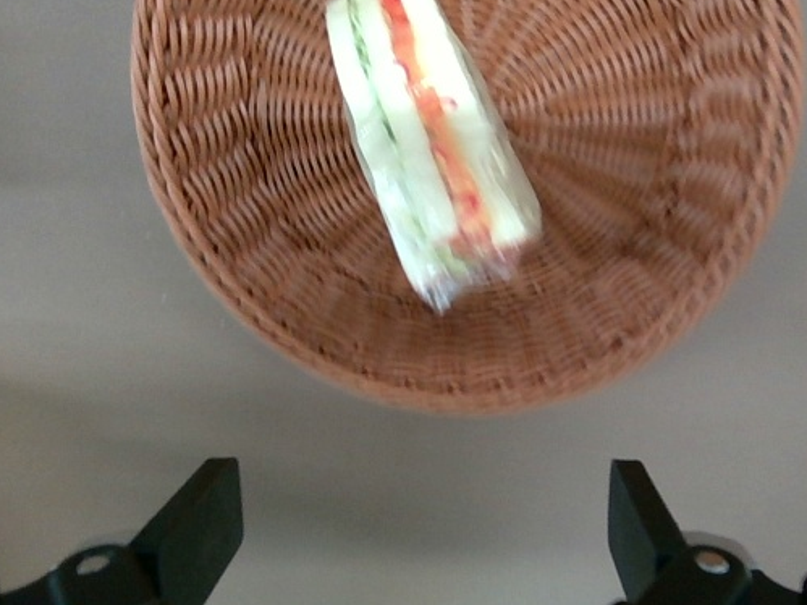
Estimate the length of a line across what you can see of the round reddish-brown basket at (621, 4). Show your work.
Actual size: about 29.0 cm
Edge pixels: (141, 142), (796, 142)
Size in the image = 796 - 141 = 655 px
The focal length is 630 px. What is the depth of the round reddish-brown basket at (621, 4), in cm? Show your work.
Distance from the camera = focal length * actual size / size in the image = 630 * 29.0 / 655 = 27.9 cm
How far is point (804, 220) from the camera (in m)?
0.345
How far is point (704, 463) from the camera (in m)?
0.402
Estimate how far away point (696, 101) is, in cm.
30.4
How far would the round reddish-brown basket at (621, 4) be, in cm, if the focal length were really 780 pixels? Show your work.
Distance from the camera = focal length * actual size / size in the image = 780 * 29.0 / 655 = 34.5 cm
